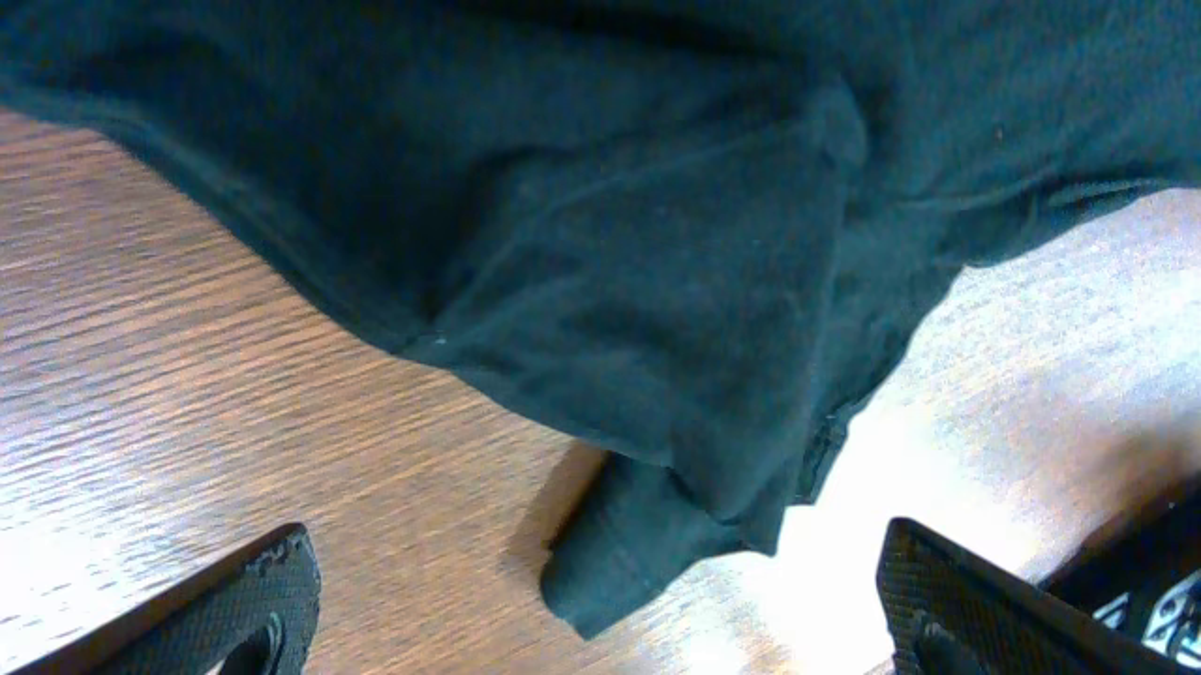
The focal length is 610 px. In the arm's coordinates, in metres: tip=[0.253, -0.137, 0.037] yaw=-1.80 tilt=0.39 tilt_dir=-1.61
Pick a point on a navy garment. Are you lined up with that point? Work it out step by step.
Navy garment: pixel (640, 207)
Going straight down, the gripper lands at: (516, 410)
Error right in the picture ≈ 0.029 m
Error up in the picture ≈ 0.044 m
Picture right, in the arm's axes = (cos(yaw), sin(yaw)) = (cos(-1.80), sin(-1.80)) = (-0.227, -0.974)
Picture up, in the arm's axes = (-sin(yaw), cos(yaw)) = (0.974, -0.227)
Move = error right × picture right + error up × picture up = 0.029 × (-0.227, -0.974) + 0.044 × (0.974, -0.227) = (0.036, -0.038) m
Target = tip + move = (0.253, -0.137) + (0.036, -0.038) = (0.289, -0.175) m
Distance to move = √(0.036² + (-0.038)²) = 0.052 m
Lined up (within 0.02 m)? 0.052 ≥ 0.02, so no
